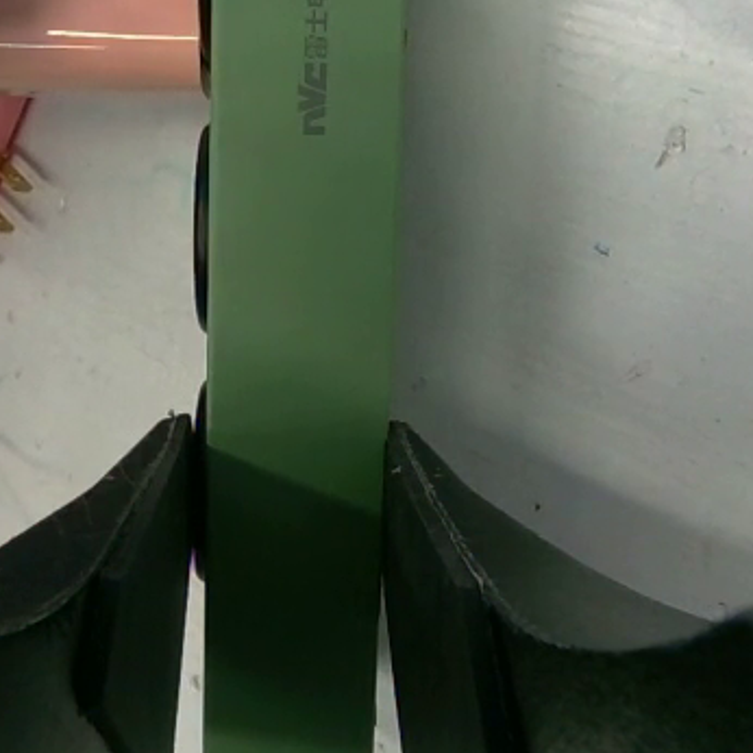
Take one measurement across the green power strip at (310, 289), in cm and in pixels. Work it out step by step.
Actual size ≈ 2.7 cm
Opposite edges: (210, 286), (392, 292)
Size in the image = √((392 − 210)² + (292 − 286)²) = 182 px
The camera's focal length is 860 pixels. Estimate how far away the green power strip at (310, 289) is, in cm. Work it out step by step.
Distance = focal length × actual size / size in the image = 860 × 2.7 / 182 = 12.8 cm
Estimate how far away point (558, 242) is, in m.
0.152
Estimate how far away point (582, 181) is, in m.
0.148
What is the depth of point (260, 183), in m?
0.126
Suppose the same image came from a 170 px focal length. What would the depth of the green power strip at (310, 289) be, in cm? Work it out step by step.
Distance = focal length × actual size / size in the image = 170 × 2.7 / 182 = 2.5 cm
